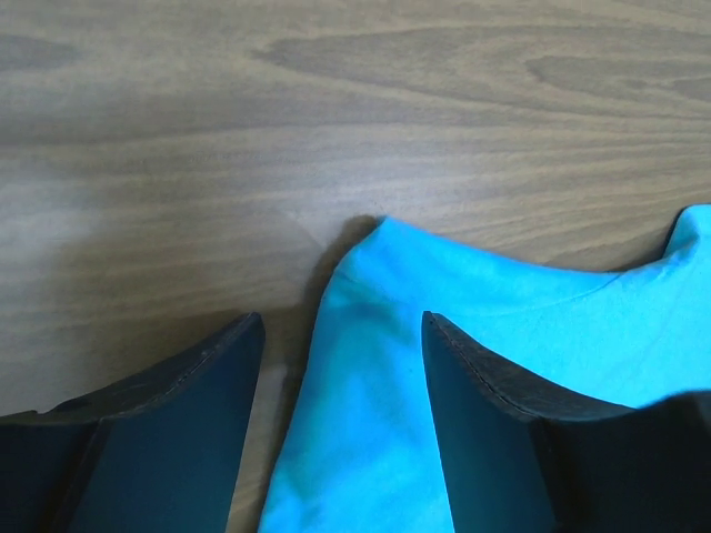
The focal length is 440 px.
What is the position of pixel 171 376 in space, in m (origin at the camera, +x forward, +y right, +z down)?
(0.089, -0.039, 0.022)

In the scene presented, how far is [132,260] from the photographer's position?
13.3 centimetres

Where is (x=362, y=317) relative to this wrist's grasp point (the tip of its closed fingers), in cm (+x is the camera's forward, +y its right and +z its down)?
(1.5, 0.7, 0.1)

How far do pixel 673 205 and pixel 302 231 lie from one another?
0.773 ft

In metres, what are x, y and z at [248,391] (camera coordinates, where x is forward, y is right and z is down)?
(0.130, -0.033, 0.035)

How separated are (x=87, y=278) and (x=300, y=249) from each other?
6.7 cm

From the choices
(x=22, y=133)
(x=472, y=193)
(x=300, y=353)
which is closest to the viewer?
(x=22, y=133)

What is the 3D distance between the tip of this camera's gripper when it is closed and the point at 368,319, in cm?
1.9

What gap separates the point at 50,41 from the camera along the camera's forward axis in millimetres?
116

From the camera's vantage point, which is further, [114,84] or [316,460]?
[316,460]

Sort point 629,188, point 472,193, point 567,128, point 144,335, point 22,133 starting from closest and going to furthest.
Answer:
1. point 22,133
2. point 144,335
3. point 472,193
4. point 567,128
5. point 629,188

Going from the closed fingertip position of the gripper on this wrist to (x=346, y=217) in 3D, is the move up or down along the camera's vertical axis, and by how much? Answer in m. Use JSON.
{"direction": "up", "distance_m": 0.037}

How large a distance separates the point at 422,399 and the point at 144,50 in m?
0.16

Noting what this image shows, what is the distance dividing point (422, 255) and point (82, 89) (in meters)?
0.12

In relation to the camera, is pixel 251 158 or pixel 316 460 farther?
pixel 316 460

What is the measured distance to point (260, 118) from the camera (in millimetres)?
144

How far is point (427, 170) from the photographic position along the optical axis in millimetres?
176

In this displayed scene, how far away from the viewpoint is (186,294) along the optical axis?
14.1cm

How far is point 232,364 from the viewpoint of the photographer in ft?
0.37

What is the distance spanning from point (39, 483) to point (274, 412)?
0.376 feet

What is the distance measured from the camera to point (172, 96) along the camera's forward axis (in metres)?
0.13

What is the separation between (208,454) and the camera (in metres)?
0.10

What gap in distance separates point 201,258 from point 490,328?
12.7cm

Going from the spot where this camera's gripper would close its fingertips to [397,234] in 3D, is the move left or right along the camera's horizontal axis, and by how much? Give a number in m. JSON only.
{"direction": "right", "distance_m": 0.020}

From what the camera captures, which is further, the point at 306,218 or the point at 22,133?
the point at 306,218

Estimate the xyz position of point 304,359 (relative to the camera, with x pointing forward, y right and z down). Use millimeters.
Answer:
(164, -20, 33)

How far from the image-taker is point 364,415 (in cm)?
17.2
